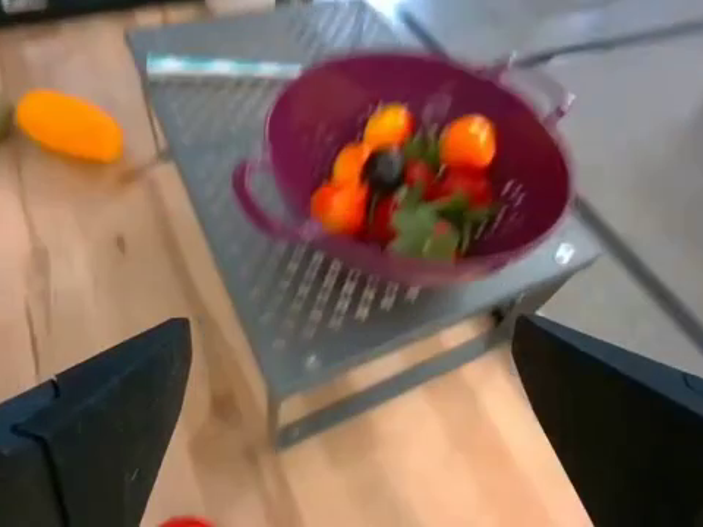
Which side of the small round orange fruit at (466, 141), right or left in the image, would need padding to protect it from a sideways knock against the purple colander? Return JSON.
=> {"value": "left"}
Suppose a robot labels objects in order along a horizontal pass, and the purple colander gets an earlier label than the small round orange fruit at (466, 141). Did it start at the right or left? Return JSON.
=> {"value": "left"}
